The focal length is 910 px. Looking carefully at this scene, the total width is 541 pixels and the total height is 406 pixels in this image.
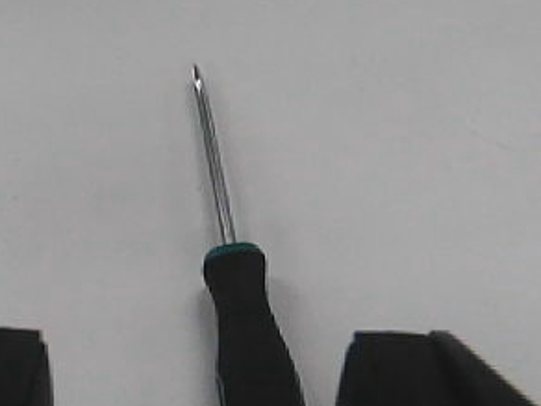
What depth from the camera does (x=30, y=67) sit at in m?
0.428

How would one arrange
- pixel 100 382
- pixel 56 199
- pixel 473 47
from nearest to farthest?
pixel 100 382
pixel 56 199
pixel 473 47

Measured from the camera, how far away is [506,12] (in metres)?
0.427

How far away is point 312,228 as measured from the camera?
378mm

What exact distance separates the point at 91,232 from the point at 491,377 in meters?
0.296

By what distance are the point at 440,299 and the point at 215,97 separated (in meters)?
0.134

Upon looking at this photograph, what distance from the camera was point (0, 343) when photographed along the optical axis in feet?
0.340

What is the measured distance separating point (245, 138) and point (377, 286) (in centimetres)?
8.8

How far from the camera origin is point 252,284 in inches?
13.55

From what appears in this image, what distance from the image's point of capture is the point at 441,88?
0.408m

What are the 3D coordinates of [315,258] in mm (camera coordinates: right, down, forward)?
(18, 22, 372)

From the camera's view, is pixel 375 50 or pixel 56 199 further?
pixel 375 50

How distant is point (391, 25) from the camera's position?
428 mm

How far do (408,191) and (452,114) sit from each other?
0.044 metres

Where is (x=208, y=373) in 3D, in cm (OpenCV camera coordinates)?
(-2.4, 6.4, 35.1)

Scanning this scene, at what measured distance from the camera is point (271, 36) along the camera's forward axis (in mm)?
429

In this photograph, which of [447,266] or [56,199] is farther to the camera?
[56,199]

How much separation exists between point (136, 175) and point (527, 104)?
17.0 cm

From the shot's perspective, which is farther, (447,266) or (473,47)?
(473,47)

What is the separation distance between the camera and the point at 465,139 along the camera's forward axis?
39.4 cm

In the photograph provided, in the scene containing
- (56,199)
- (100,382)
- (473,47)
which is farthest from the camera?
(473,47)

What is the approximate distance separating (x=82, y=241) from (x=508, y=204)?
174 mm

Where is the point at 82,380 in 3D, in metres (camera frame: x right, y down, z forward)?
(-0.072, 0.068, 0.351)
